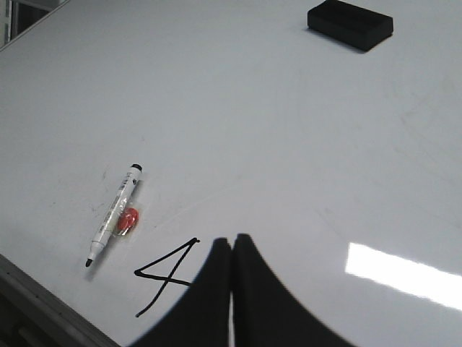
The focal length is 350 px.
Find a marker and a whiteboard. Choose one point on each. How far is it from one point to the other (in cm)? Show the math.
Marker: at (131, 181), depth ≈ 40.2 cm
Whiteboard: at (284, 136), depth ≈ 40.6 cm
Offset across the image ≈ 18.3 cm
Depth offset = 40.6 - 40.2 = 0.4 cm
Straight-line distance = √(offset across the image² + depth offset²) = √(18.3² + 0.4²) = 18.3 cm
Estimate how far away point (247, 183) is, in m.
0.38
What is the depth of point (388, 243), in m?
0.30
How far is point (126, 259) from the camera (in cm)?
36.1
